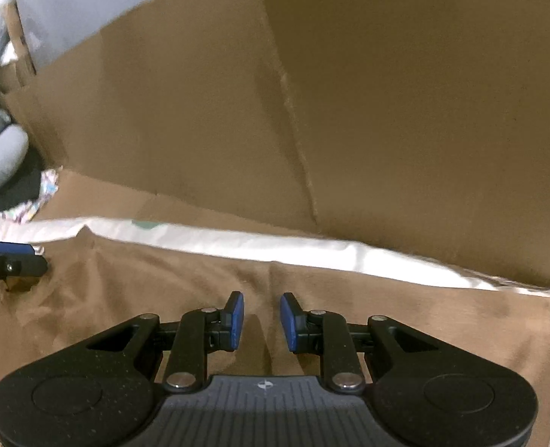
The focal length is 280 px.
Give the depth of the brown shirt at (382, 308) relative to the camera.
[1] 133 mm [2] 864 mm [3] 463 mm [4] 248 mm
[1]
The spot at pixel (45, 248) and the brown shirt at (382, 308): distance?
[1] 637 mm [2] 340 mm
[2]
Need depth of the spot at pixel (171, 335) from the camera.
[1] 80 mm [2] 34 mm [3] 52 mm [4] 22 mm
[1]
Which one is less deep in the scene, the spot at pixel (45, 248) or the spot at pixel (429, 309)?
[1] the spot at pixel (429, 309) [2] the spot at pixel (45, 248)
[1]
